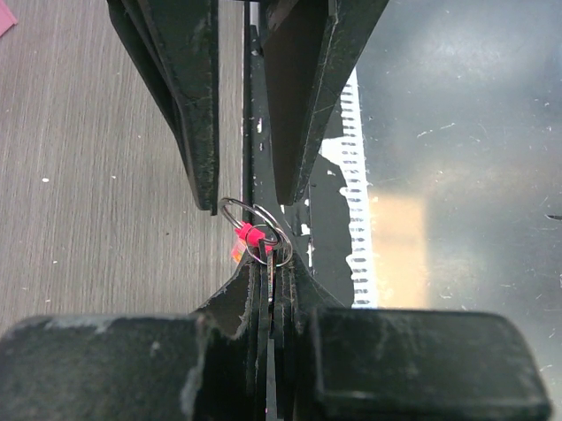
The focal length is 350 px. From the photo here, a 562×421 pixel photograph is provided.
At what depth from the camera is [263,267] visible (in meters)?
0.121

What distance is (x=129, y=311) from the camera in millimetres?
317

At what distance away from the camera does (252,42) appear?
0.407 meters

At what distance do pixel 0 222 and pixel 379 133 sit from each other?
39.6cm

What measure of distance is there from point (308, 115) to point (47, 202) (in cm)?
31.8

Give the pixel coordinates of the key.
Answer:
[273,261]

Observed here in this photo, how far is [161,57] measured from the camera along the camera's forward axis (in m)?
0.082

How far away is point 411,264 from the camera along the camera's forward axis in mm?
375

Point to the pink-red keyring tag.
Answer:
(246, 236)

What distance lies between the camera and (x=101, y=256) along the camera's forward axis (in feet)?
1.060

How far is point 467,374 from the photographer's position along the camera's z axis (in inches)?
1.22

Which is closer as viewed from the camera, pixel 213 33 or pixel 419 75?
pixel 213 33

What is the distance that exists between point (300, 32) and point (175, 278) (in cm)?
27.7

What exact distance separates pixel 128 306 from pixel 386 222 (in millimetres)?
274

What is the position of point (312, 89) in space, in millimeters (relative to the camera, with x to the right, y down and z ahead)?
(9, -35, 102)

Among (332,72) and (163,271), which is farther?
(163,271)

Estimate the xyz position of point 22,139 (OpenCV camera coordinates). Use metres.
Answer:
(-0.251, -0.069, 0.335)

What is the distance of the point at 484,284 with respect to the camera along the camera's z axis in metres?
0.385

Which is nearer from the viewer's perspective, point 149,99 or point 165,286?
point 165,286
